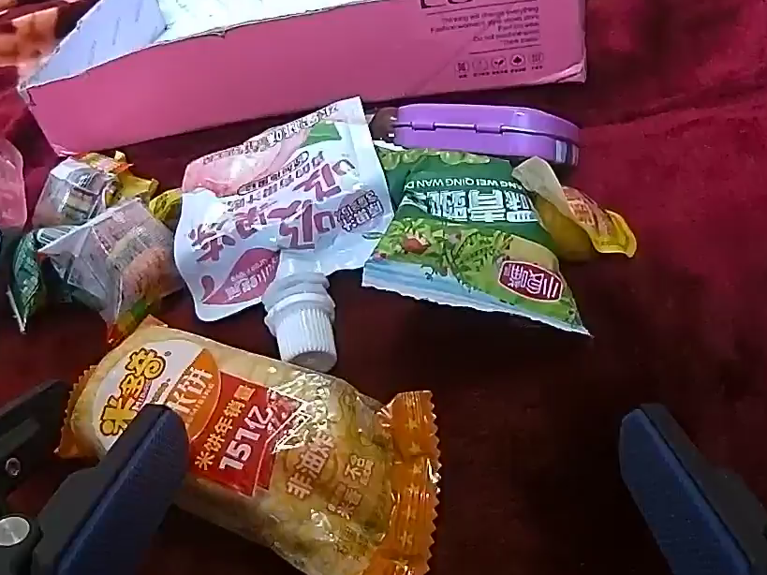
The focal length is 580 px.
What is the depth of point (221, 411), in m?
0.122
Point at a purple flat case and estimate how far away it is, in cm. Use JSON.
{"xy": [480, 130], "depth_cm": 17.1}
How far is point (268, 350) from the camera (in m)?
0.158
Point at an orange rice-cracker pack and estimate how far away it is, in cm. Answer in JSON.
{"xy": [265, 478], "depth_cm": 11.0}
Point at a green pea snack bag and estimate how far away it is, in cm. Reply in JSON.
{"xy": [470, 247], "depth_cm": 14.0}
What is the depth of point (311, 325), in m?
0.149
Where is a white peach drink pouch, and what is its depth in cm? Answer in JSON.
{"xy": [272, 219], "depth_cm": 16.7}
